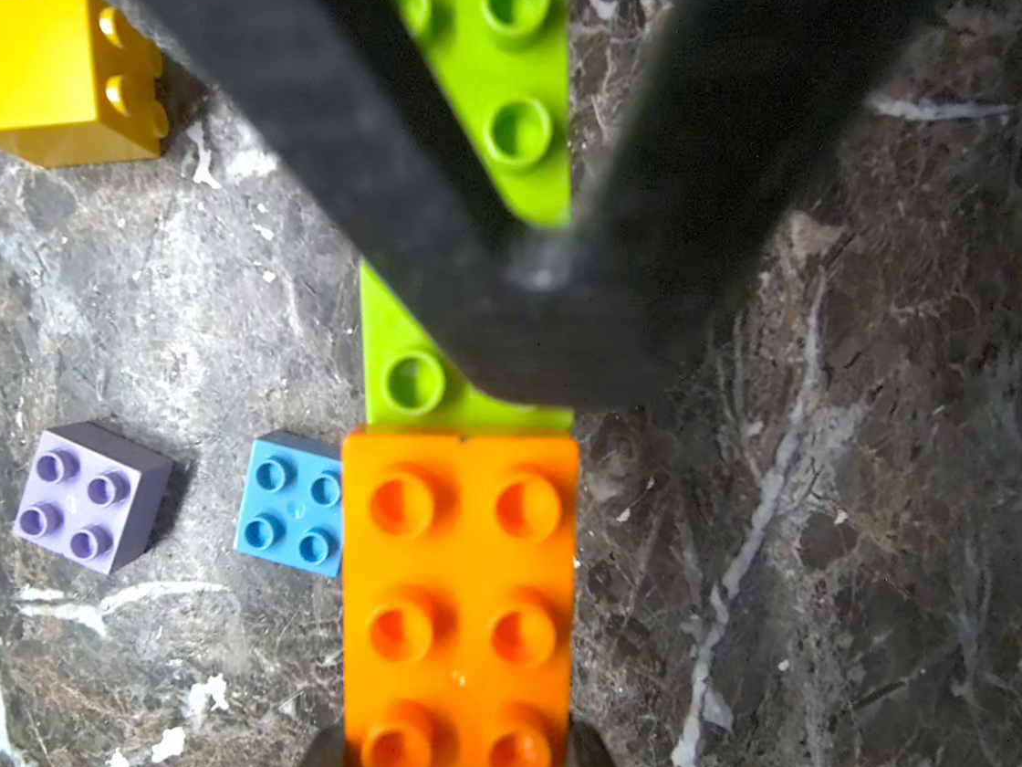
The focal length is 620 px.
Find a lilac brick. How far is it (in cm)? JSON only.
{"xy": [97, 479], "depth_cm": 17.8}
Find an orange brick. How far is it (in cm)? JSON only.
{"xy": [455, 507], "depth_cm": 8.2}
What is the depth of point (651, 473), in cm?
18.9
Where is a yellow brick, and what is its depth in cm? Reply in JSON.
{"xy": [54, 68], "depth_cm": 15.7}
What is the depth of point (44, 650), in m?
0.21
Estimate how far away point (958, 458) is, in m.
0.18
